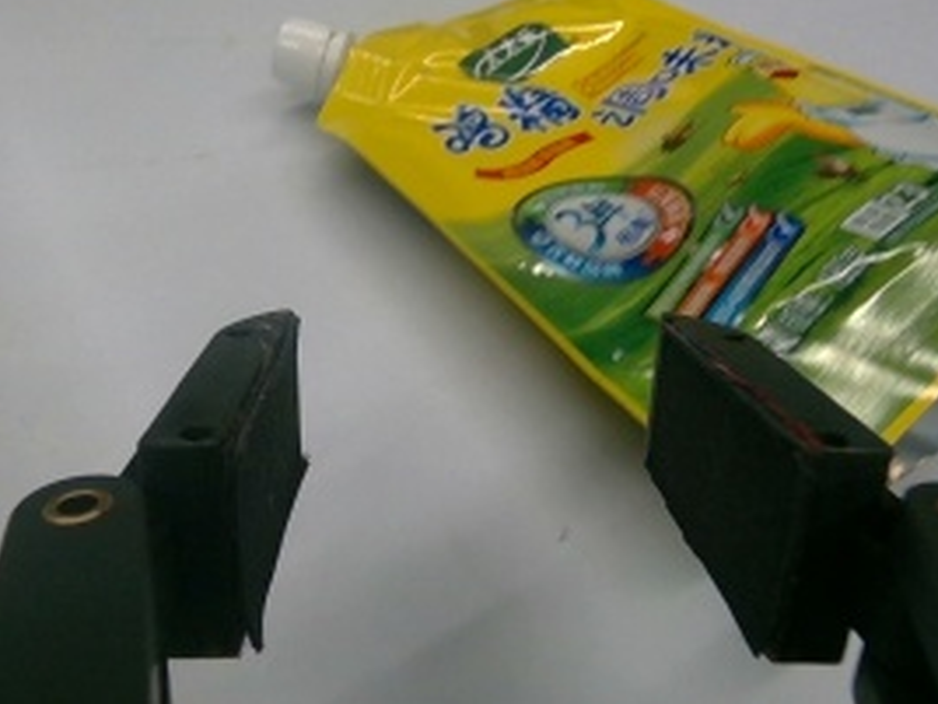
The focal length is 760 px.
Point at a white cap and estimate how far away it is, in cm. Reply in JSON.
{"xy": [313, 47], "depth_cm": 22.6}
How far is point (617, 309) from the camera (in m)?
0.157
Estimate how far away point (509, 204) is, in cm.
18.5
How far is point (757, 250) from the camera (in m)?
0.152
